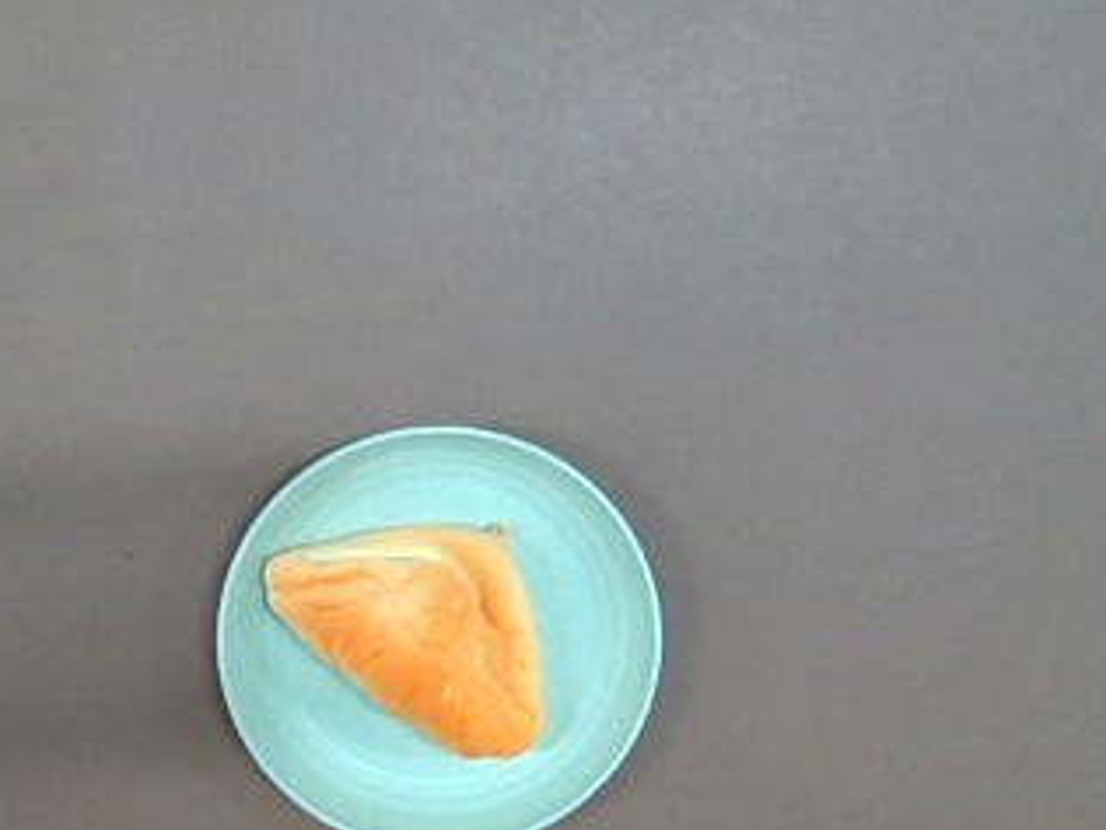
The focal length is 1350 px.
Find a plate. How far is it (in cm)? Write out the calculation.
Pixel: (337, 758)
Opposite edges: (218, 640), (659, 640)
Size in pixels = 659 − 218 = 441 px
True size ≈ 20.1 cm
Depth = focal length × true size / size in pixels = 1350 × 20.1 / 441 = 61.5 cm
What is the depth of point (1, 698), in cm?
64.6
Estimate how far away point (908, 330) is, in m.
0.593
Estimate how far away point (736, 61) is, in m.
0.568
